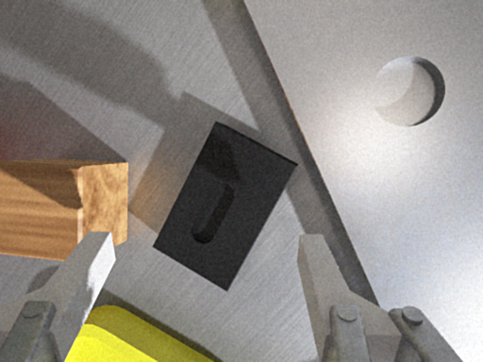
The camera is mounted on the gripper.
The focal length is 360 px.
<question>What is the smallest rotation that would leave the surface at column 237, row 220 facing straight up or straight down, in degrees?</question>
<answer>0</answer>
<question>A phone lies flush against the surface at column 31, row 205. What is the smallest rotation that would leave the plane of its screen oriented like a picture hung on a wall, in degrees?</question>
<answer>90</answer>
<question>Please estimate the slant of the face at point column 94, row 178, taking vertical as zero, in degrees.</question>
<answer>0</answer>
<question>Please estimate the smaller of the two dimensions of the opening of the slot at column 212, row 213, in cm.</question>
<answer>1</answer>
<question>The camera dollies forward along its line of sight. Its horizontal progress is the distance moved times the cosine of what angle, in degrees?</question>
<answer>79</answer>
